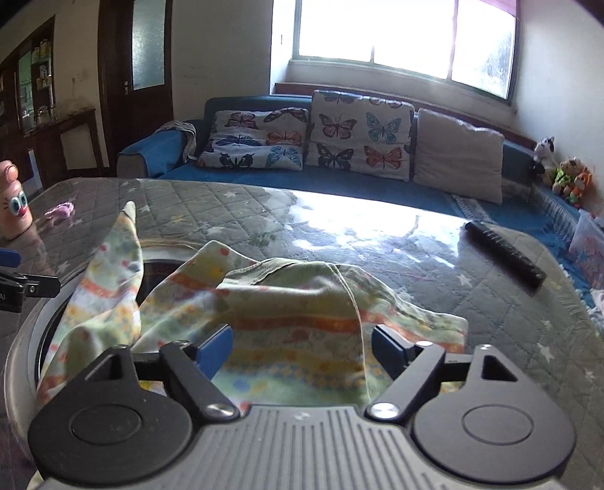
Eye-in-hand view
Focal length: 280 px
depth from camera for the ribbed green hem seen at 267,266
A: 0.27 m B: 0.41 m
A

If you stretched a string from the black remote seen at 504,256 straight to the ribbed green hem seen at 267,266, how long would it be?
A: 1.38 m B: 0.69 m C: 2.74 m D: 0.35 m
D

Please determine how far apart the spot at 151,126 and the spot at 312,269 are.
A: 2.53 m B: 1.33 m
A

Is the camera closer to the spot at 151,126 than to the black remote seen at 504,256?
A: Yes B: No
B

